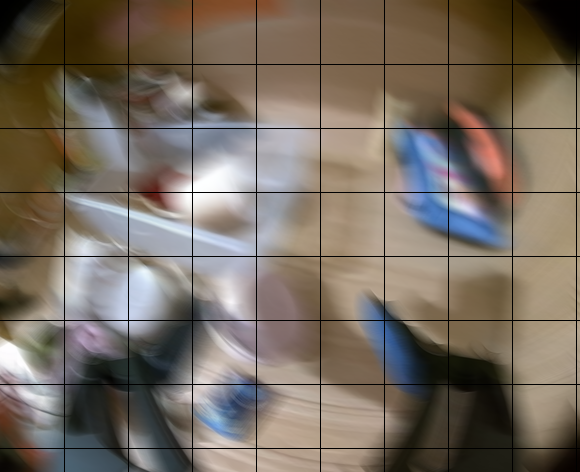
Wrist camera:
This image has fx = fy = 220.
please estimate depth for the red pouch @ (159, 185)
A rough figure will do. 25 cm
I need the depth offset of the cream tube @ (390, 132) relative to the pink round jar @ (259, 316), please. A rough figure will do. 13 cm
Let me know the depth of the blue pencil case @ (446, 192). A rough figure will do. 17 cm
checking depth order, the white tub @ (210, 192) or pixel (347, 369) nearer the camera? Pixel (347, 369)
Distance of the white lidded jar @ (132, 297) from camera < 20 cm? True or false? True
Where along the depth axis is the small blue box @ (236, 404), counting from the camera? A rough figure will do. 12 cm
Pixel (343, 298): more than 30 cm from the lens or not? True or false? False
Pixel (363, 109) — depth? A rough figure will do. 28 cm
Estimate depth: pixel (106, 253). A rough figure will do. 16 cm
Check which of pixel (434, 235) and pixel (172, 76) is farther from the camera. Pixel (172, 76)
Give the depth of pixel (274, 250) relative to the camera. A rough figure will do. 20 cm
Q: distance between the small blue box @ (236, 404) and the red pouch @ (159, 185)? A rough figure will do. 26 cm
